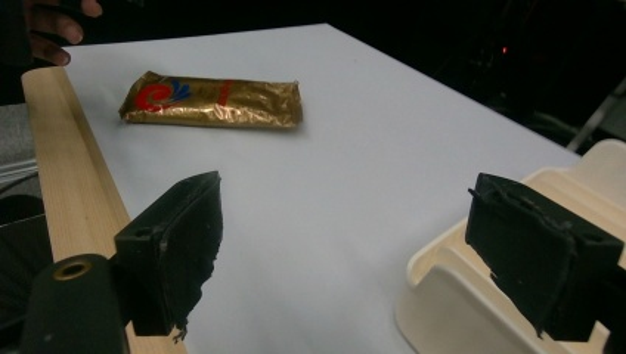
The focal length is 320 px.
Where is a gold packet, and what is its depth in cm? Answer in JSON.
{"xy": [169, 99], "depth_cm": 35.8}
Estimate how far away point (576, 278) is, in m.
0.062
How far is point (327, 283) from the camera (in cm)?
23.4
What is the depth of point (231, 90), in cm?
37.9
